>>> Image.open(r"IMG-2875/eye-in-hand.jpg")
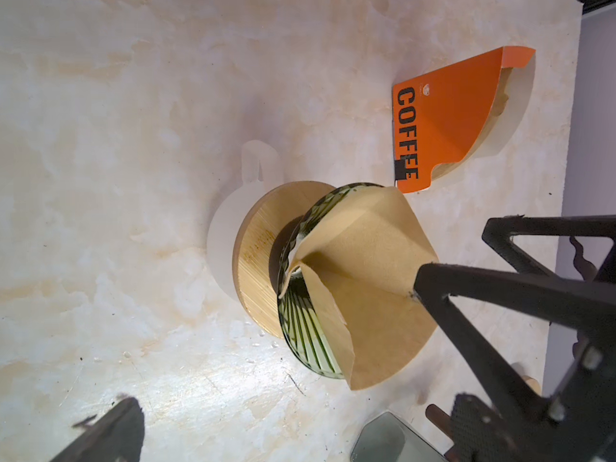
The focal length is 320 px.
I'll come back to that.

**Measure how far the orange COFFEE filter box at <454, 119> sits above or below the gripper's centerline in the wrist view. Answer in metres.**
Up 0.042 m

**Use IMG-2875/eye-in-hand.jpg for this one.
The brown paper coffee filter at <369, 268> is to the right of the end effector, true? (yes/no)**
Yes

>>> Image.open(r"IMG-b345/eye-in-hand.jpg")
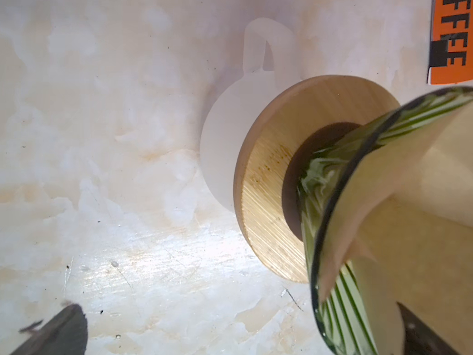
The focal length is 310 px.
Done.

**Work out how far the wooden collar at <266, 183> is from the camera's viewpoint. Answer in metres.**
0.137 m

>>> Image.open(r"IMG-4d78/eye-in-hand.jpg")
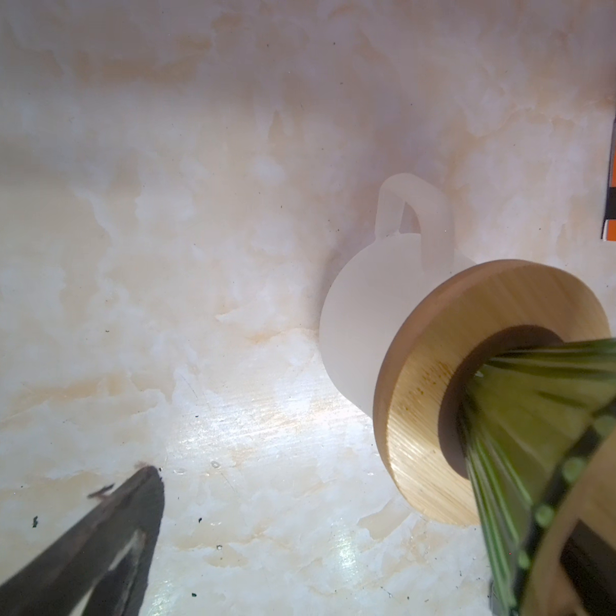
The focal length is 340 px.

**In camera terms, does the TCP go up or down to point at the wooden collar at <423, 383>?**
Up

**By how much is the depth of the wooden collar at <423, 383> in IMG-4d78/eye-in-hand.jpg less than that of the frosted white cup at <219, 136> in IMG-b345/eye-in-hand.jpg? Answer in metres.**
0.115 m

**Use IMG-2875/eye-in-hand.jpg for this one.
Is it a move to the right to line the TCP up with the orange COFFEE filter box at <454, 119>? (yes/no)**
Yes

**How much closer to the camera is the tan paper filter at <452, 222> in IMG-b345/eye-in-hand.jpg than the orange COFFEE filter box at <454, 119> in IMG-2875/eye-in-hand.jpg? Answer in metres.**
0.168 m

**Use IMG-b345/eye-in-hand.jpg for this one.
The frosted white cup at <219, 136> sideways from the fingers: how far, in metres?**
Left 0.006 m

